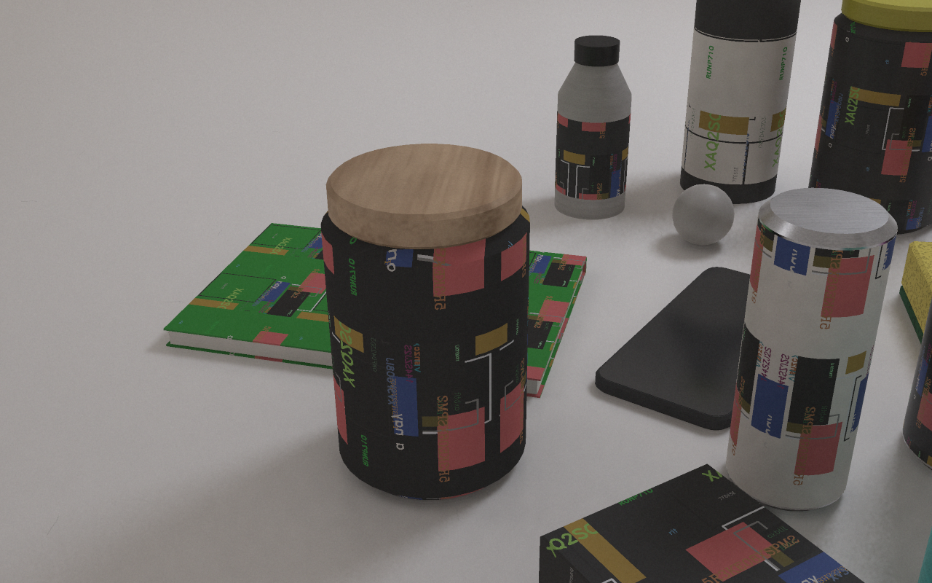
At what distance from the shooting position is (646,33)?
1173 millimetres

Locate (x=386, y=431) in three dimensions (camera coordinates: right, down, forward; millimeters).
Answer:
(-34, 60, 453)

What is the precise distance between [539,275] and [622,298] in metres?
0.052

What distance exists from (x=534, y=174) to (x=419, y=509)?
39.8 cm

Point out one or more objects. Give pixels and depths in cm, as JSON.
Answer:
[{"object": "phone", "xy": [686, 353], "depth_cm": 56.5}, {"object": "jar", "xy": [428, 317], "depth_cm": 42.2}]

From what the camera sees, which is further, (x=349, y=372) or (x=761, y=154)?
(x=761, y=154)

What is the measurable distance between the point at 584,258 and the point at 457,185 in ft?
0.791

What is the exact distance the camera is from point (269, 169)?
82.8 centimetres

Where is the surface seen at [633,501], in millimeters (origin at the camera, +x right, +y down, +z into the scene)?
(65, 82, 413)

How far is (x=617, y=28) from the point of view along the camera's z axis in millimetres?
1197

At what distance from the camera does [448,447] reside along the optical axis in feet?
1.488

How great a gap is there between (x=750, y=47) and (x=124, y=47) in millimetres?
718

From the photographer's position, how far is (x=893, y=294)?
0.638 meters

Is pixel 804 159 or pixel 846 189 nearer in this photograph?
pixel 846 189

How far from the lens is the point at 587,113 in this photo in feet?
2.305

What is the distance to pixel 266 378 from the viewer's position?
0.563m

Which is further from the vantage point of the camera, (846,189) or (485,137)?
(485,137)

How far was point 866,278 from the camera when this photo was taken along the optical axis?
40.7cm
